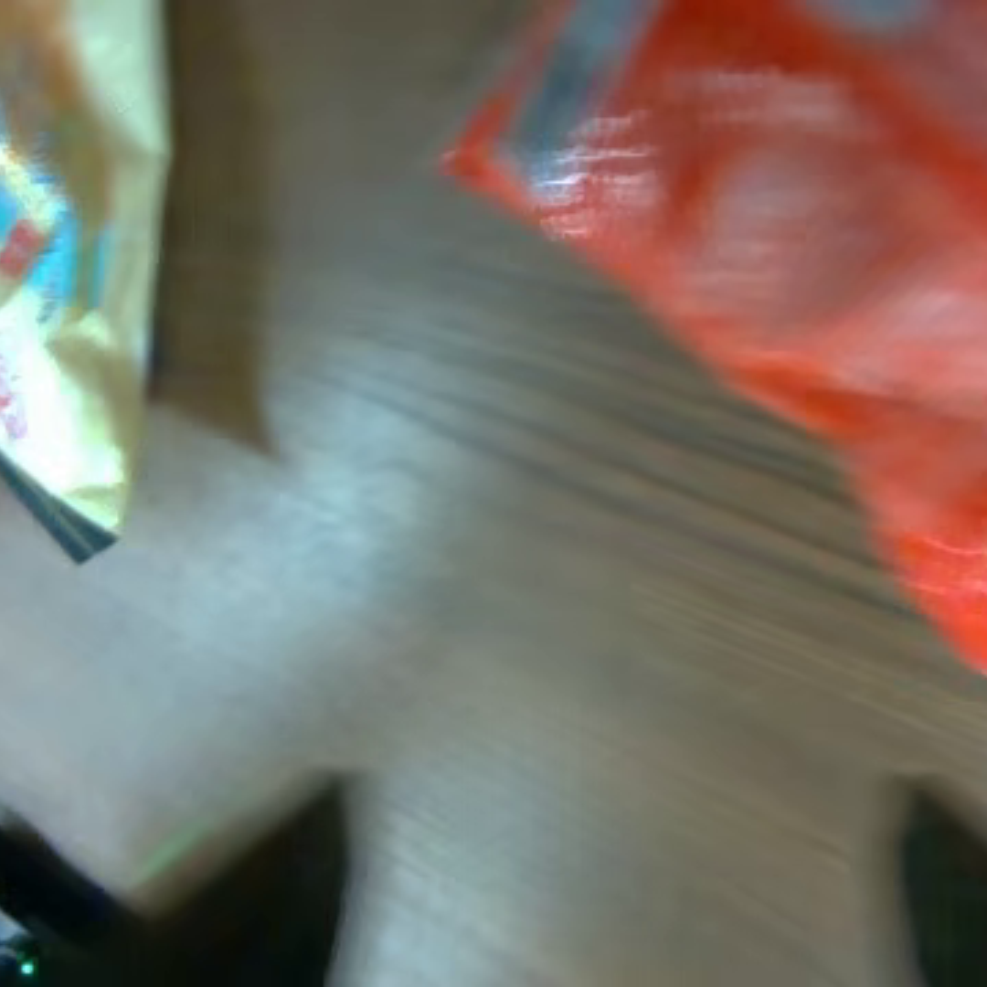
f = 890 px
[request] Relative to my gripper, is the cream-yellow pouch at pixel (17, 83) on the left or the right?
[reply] left
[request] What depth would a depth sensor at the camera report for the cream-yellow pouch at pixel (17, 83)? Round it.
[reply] approximately 21 cm
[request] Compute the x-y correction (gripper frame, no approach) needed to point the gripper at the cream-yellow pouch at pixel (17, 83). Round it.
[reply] left by 15 cm and up by 7 cm
